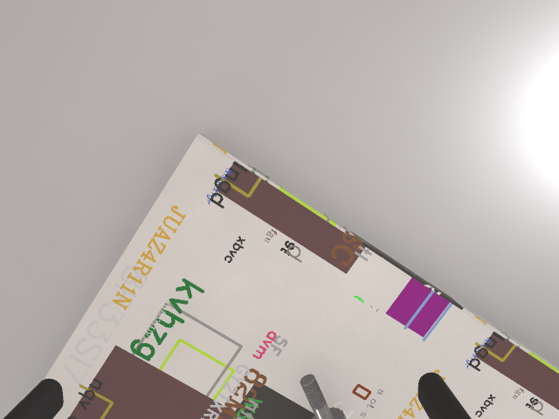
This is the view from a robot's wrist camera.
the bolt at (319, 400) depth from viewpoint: 5.9 inches
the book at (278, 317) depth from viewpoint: 6.0 inches
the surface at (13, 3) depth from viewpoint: 5.6 inches
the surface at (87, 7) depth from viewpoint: 5.6 inches
